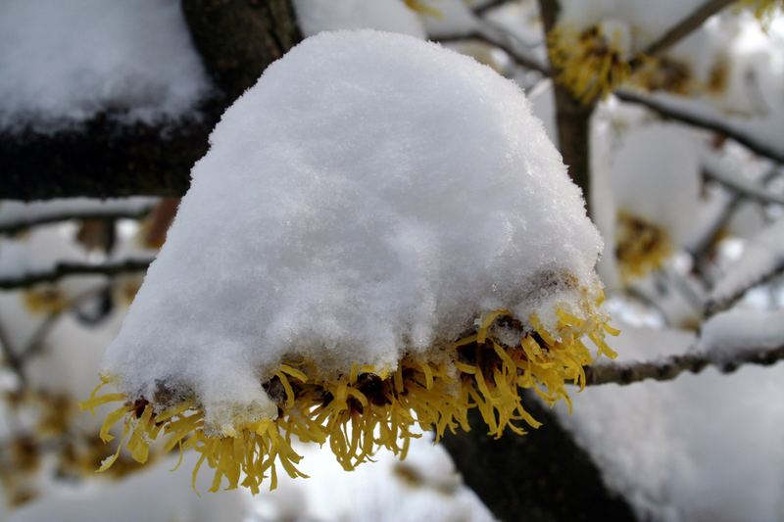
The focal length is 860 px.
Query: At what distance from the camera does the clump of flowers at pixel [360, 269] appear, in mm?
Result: 163 mm
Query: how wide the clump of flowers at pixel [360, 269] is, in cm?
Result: 10.2 cm
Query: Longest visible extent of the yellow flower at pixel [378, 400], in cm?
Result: 10.2 cm
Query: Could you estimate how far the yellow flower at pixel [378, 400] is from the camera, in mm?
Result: 173 mm
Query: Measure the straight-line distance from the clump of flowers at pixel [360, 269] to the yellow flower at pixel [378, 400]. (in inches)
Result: 1.1 in
